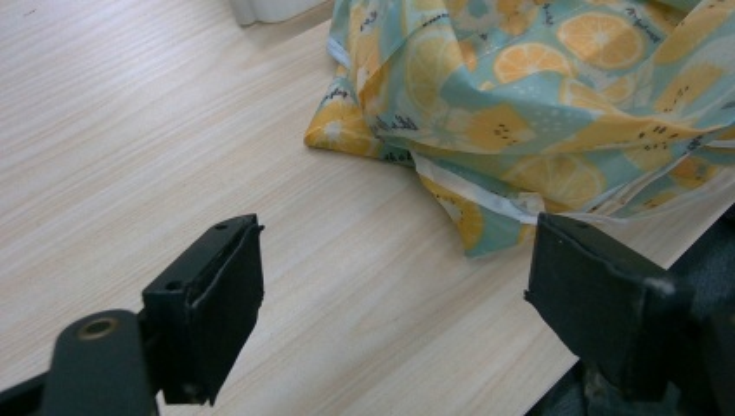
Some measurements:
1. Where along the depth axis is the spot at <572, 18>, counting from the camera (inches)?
10.0 inches
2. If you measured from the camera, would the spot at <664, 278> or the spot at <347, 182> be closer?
the spot at <664, 278>
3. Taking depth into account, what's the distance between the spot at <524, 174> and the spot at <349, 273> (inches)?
3.5 inches
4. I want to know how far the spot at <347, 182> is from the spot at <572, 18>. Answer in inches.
7.8 inches
